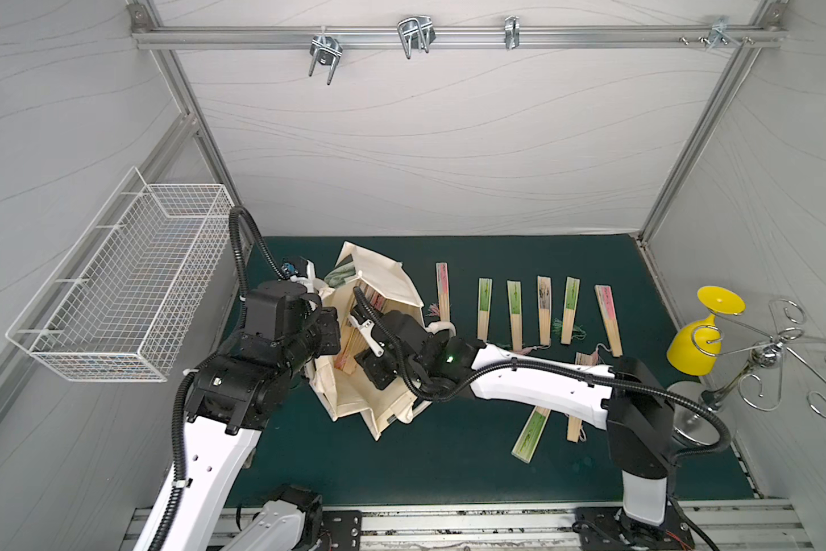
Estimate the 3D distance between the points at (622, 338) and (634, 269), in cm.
26.6
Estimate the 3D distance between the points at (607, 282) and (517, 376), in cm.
71.0
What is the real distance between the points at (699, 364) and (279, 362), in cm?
79.6
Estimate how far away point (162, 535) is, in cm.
37.4
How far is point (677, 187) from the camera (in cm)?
111.4
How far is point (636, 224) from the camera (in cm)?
125.8
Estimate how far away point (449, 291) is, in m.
1.105
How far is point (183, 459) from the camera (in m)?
0.403
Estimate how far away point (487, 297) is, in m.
1.094
